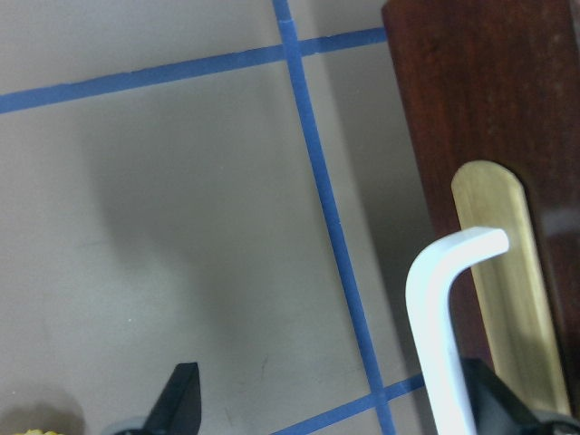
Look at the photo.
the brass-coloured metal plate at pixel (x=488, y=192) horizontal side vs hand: right
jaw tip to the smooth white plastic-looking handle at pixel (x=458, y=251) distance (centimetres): 6.8
